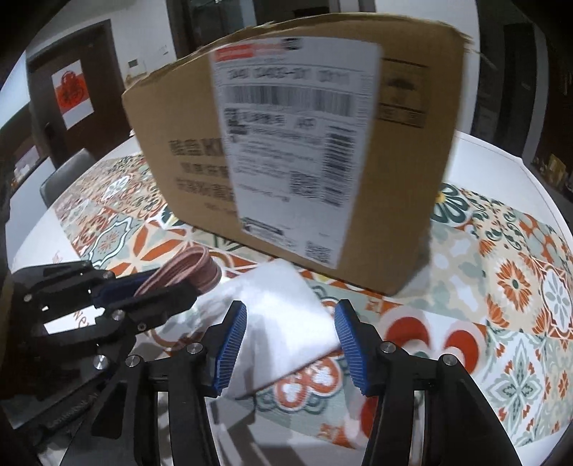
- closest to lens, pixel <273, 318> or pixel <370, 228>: pixel <370, 228>
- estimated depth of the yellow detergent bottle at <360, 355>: can't see any yellow detergent bottle
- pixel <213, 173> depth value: 13.0 cm
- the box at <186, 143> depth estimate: 12.1 cm
